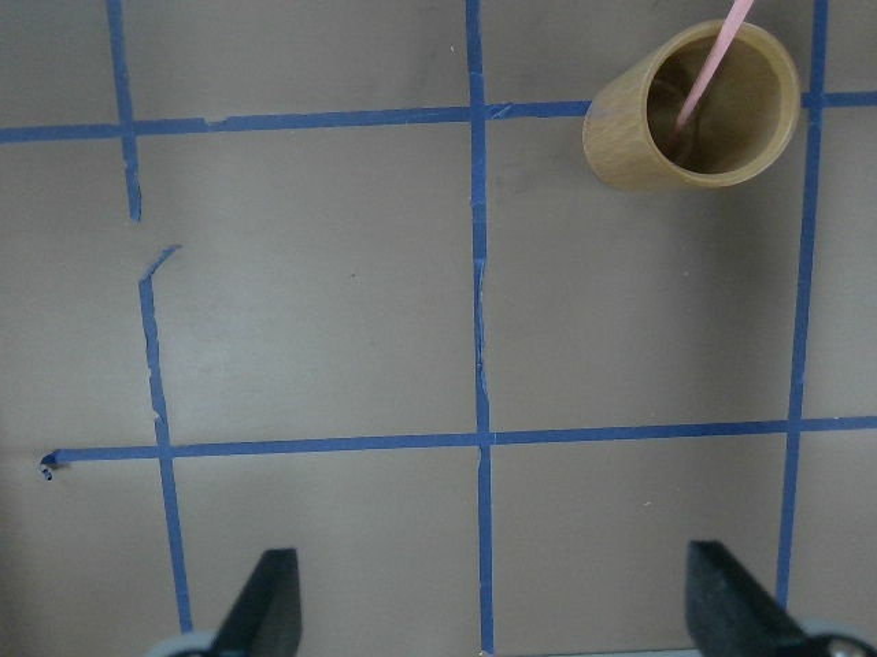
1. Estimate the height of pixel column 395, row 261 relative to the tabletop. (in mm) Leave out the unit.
0
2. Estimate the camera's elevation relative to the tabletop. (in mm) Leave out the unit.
463
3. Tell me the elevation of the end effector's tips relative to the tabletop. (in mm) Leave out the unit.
317
